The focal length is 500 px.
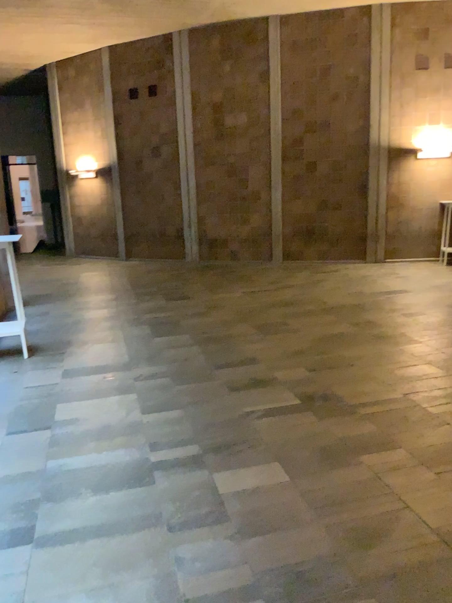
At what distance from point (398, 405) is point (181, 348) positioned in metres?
2.12

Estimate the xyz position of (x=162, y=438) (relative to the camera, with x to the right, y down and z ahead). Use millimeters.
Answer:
(-395, 904, 3160)

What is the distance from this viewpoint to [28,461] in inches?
116

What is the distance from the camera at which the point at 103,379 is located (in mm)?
4164

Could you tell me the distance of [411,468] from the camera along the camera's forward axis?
271 centimetres

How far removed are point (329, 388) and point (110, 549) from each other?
2.12m

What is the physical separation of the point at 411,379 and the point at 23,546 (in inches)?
116

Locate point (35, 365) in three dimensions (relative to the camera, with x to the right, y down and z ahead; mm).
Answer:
(-1724, 638, 4547)

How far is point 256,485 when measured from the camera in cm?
262

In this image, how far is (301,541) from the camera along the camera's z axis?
220 cm

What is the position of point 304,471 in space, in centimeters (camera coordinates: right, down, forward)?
(43, 96, 274)

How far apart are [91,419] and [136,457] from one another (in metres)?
0.66

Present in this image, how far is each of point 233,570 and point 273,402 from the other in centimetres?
163

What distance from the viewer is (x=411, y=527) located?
2.25 meters

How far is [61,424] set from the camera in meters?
3.42

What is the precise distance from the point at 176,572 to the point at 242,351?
9.04ft

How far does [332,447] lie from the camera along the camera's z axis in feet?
9.73

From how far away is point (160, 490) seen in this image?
262cm
